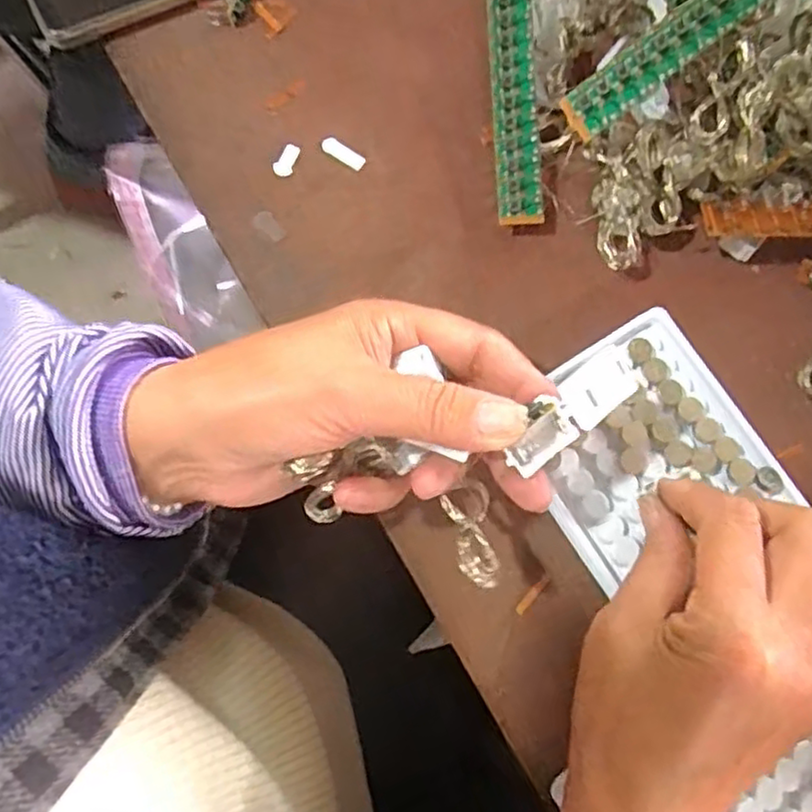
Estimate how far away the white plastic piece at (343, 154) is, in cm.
34.8
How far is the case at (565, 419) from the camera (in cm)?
24.8
